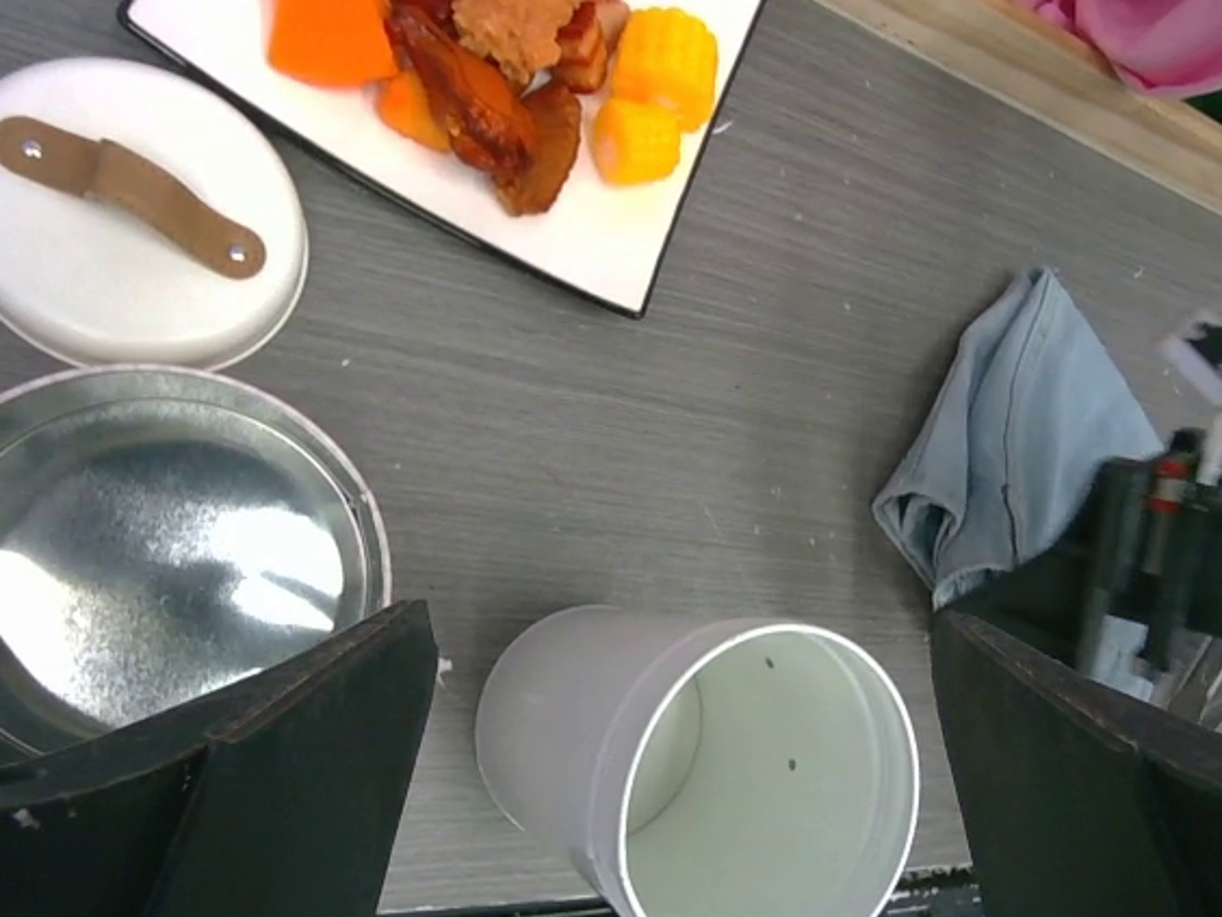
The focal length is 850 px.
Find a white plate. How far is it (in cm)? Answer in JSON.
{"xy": [599, 243], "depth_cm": 37.3}
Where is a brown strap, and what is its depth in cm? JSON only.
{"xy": [102, 172], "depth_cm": 26.5}
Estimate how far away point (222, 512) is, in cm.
31.4
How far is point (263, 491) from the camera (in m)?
0.321
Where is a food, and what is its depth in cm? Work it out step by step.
Location: (326, 42)
Endpoints: (269, 44), (388, 44)
Apparent span = 388 - 269 = 119 px
Real span ≈ 4.3 cm
Distance from the camera = focal length * real span / apparent span = 850 * 4.3 / 119 = 30.7 cm
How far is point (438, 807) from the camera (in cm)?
34.8
